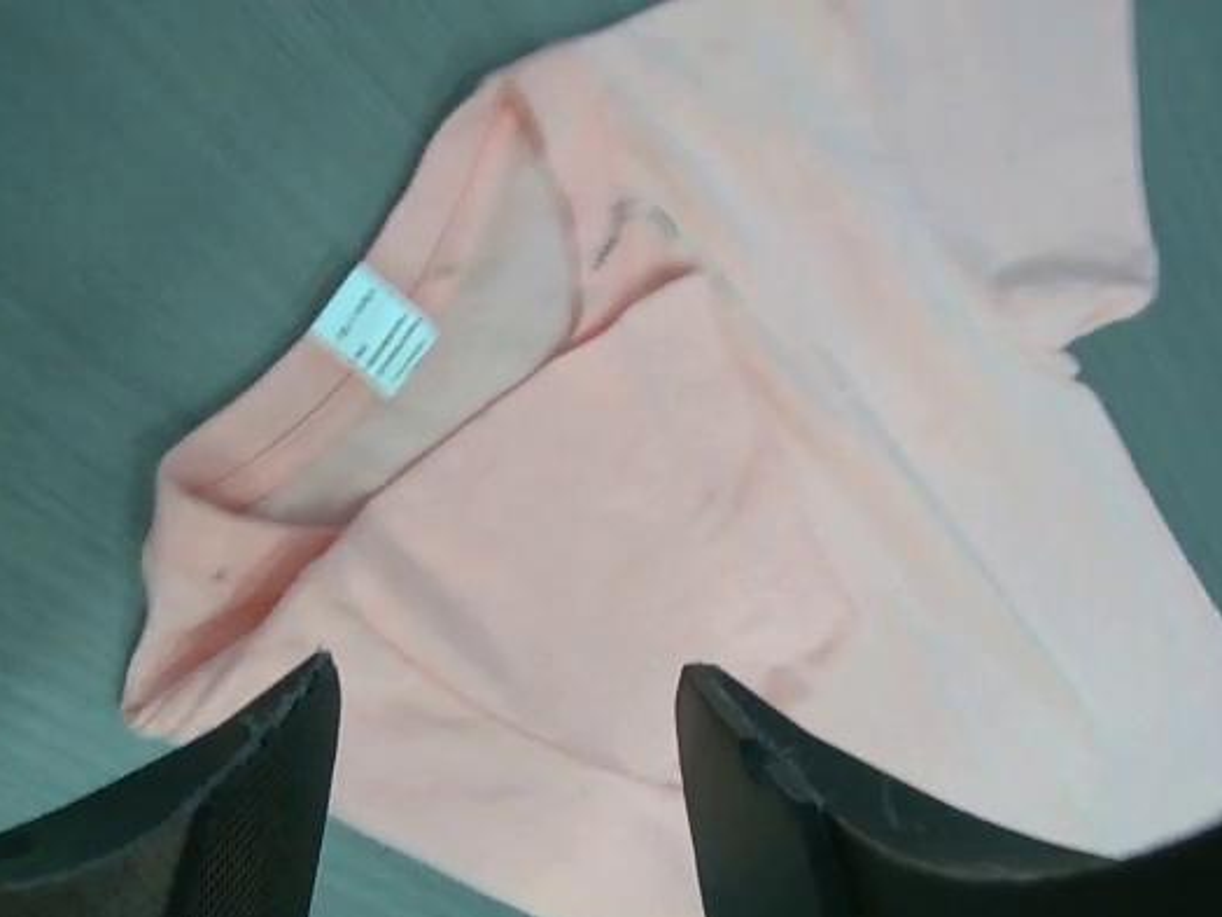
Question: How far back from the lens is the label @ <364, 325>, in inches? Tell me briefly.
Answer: The distance between the lens and the label @ <364, 325> is 10.6 in.

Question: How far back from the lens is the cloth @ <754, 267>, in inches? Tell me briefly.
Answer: The distance between the lens and the cloth @ <754, 267> is 13.2 in.

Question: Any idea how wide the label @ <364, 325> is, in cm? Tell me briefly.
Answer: In reality, the label @ <364, 325> is 3.1 cm wide.

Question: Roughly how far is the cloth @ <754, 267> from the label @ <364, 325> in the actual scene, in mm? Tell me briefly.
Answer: Measured point to point, the cloth @ <754, 267> and the label @ <364, 325> are 151 mm apart.

